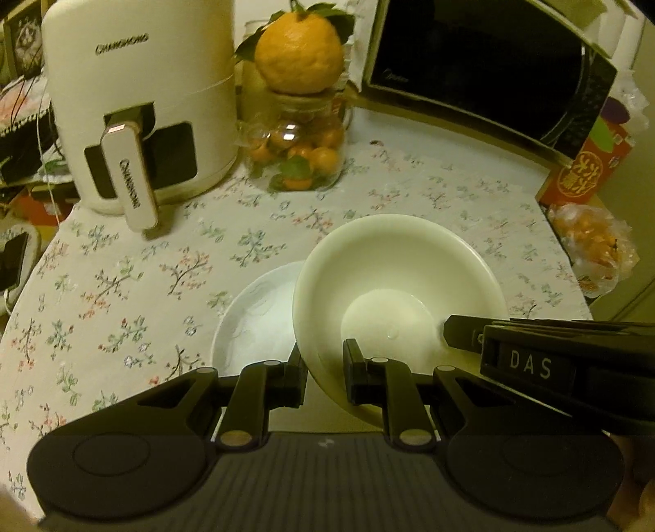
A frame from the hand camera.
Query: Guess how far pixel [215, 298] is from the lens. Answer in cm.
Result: 27 cm
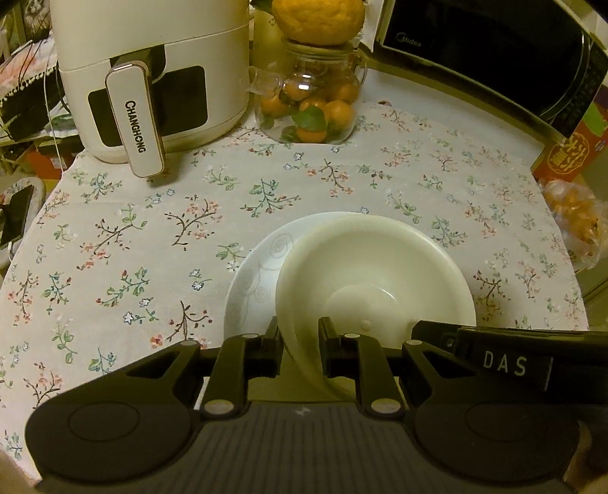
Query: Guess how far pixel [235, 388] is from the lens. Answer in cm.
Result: 7 cm
